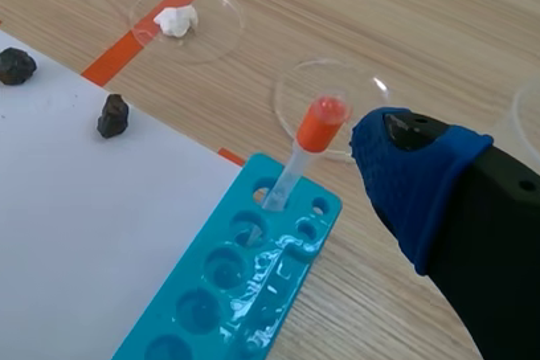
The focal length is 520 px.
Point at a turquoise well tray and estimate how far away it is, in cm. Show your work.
Position in the image: (197, 307)
Endpoints: (161, 287), (265, 359)
Apparent size = sqrt((265 - 161)^2 + (359 - 287)^2) = 126 px
Real size ≈ 5.2 cm
Distance from the camera = focal length * real size / apparent size = 520 * 5.2 / 126 = 21.5 cm
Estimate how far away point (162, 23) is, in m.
0.407
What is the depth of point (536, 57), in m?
0.447
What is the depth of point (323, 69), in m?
0.408
